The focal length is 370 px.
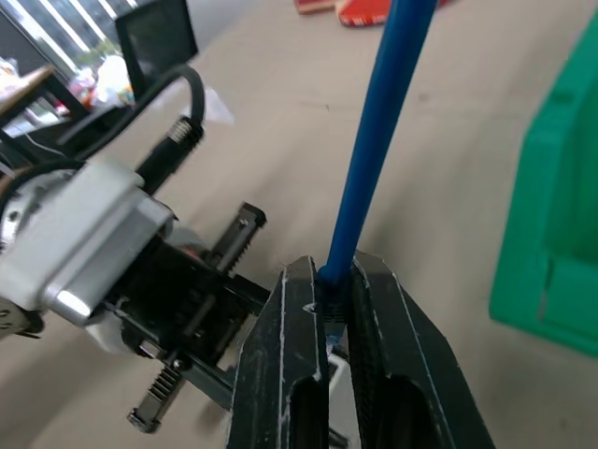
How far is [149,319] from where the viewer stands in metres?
0.134

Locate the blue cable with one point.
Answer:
(374, 156)

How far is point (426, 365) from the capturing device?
2.38 inches

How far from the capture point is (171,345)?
0.458 ft

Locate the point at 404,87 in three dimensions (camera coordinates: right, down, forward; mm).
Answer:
(18, -23, 61)

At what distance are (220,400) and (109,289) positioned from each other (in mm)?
59

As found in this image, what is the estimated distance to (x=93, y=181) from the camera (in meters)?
0.118

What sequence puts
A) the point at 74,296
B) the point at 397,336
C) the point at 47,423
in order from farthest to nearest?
the point at 47,423, the point at 74,296, the point at 397,336

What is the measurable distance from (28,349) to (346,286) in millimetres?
305

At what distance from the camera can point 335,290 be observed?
0.271 feet

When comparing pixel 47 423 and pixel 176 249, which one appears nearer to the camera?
pixel 176 249

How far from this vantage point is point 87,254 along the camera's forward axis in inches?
4.47

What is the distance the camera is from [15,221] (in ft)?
0.442

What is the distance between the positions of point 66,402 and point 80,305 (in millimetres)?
160

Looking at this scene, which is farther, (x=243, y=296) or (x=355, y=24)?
(x=355, y=24)

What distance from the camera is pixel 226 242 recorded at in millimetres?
163

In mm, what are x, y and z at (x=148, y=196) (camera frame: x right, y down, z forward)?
(-52, -10, 130)

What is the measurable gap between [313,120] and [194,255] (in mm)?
203
